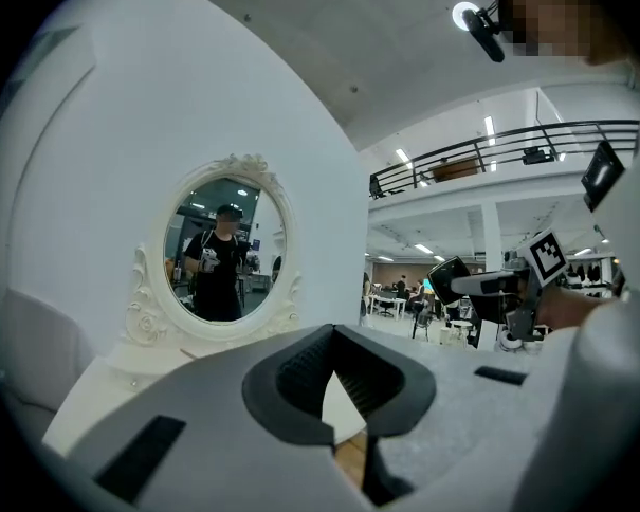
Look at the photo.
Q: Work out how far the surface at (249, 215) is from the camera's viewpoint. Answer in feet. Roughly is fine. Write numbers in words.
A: two feet
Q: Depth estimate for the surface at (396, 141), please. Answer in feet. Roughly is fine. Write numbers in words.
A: thirteen feet
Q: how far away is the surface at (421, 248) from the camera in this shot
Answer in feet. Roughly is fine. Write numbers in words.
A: sixteen feet
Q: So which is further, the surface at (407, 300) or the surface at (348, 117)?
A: the surface at (407, 300)
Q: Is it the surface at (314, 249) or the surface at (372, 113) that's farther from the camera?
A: the surface at (372, 113)
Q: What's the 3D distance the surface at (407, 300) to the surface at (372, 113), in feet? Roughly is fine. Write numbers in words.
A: twenty-two feet
